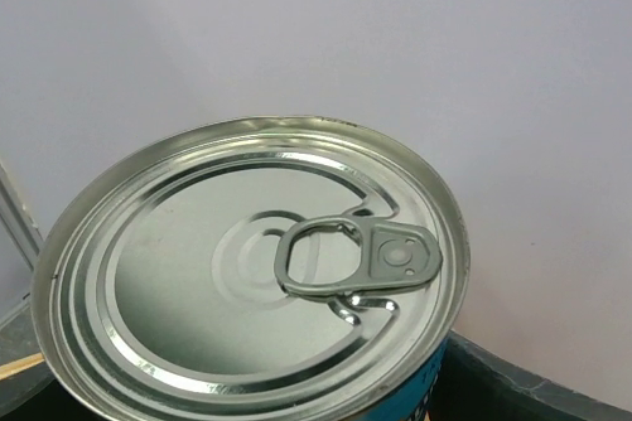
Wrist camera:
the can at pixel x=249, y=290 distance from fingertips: 61 mm
